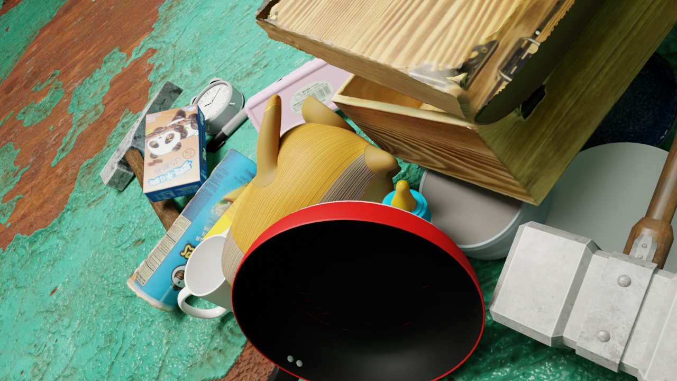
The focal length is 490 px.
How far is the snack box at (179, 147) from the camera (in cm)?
75.2
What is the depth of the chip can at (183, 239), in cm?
67.0
